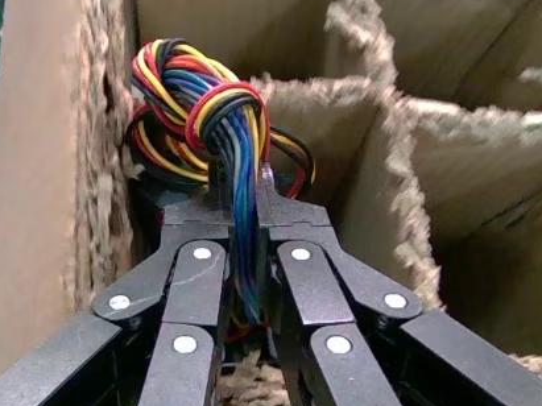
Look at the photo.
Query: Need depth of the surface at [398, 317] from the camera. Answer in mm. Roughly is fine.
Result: around 99 millimetres
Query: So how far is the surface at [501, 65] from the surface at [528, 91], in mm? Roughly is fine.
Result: around 24 millimetres
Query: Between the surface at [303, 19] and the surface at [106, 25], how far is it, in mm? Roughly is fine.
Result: around 99 millimetres
